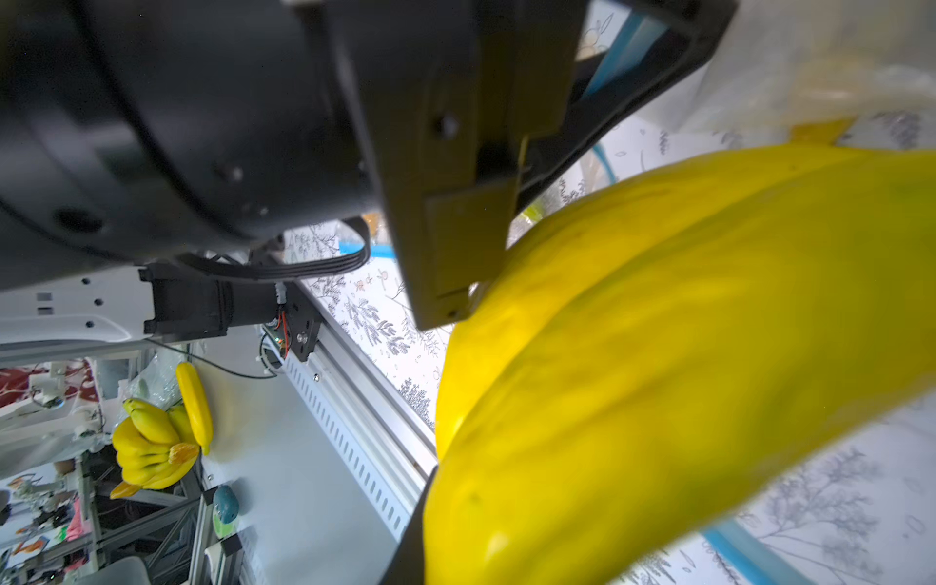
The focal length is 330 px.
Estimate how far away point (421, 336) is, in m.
0.298
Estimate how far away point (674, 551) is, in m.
0.187
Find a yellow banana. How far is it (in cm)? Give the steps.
Location: (190, 382)
Edges: (183, 362), (209, 447)
Size in pixels = √((209 - 183)² + (447 - 362)²) = 89 px
Actual size ≈ 16.4 cm
Depth = focal length · actual size / size in pixels = 330 · 16.4 / 89 = 60.8 cm
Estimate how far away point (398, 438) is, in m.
0.322
